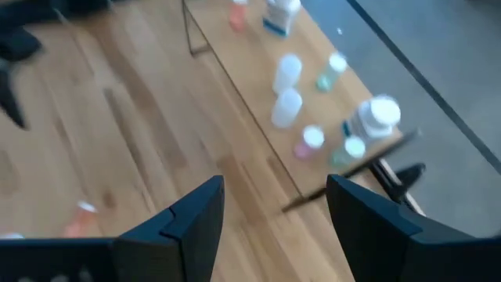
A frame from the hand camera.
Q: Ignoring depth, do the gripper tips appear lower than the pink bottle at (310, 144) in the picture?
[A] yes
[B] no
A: A
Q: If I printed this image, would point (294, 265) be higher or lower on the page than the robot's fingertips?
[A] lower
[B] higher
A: A
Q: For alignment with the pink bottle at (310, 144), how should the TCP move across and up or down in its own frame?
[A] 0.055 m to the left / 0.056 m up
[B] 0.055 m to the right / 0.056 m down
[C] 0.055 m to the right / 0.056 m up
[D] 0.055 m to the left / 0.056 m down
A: B
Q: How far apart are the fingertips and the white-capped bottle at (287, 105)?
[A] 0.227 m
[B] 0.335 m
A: A
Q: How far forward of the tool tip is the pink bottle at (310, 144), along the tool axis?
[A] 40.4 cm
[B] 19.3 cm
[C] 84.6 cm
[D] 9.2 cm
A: B
